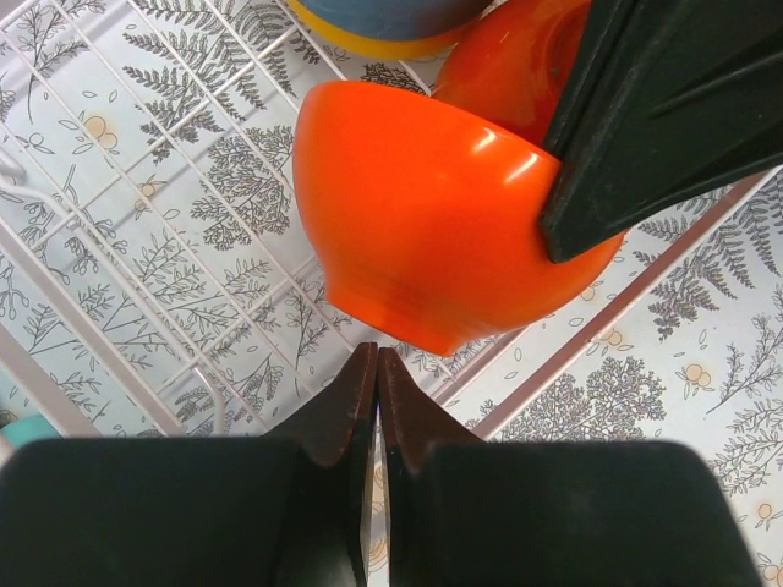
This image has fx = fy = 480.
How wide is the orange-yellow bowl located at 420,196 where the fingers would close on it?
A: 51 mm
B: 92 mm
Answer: B
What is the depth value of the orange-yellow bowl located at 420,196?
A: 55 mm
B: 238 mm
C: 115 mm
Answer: C
